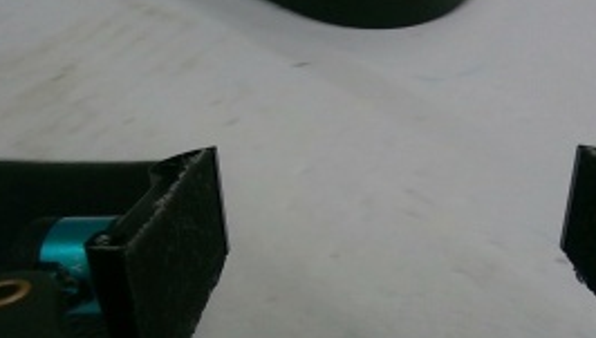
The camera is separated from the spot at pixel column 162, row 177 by 96 mm.
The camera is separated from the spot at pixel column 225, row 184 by 200 mm.
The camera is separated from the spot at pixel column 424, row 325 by 160 mm.
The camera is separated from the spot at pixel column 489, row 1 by 283 mm.
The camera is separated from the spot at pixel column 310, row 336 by 159 mm.
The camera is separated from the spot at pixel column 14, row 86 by 240 mm.
